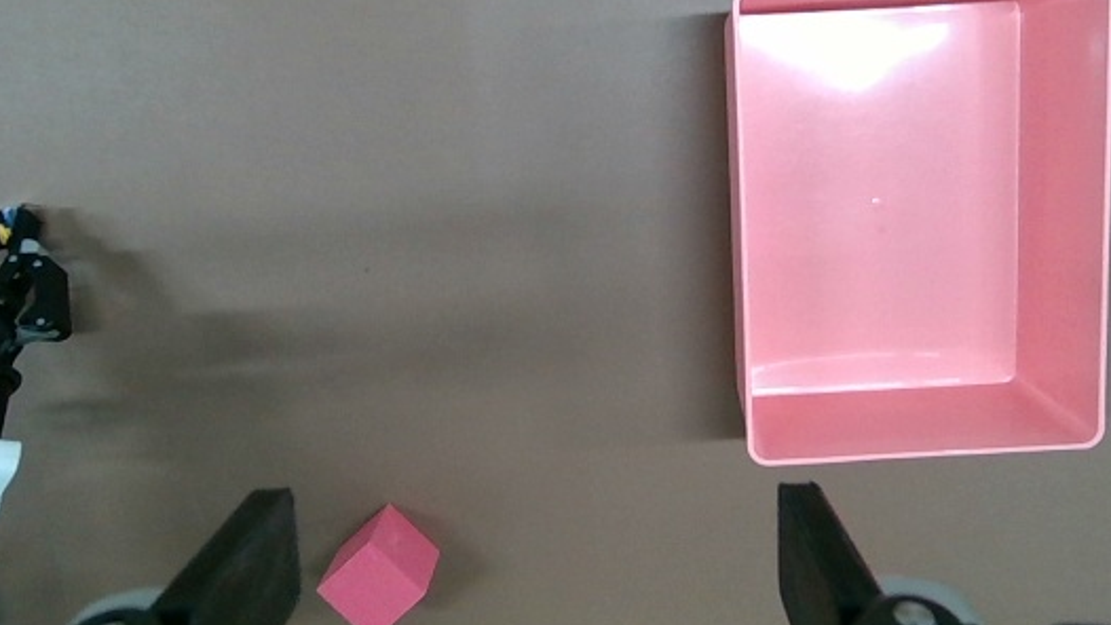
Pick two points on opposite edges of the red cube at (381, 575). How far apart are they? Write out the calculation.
Actual size ≈ 7.3 cm
Edges: (346, 540), (412, 605)
Size in the image = sqrt((412 - 346)^2 + (605 - 540)^2) = 93 px
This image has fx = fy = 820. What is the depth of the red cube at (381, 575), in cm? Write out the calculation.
Distance = focal length * actual size / size in the image = 820 * 7.3 / 93 = 64.4 cm
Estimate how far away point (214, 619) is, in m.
0.116
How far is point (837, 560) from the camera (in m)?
0.119
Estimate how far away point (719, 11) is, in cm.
61.4
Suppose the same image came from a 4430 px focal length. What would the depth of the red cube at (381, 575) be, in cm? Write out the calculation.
Distance = focal length * actual size / size in the image = 4430 * 7.3 / 93 = 347.7 cm
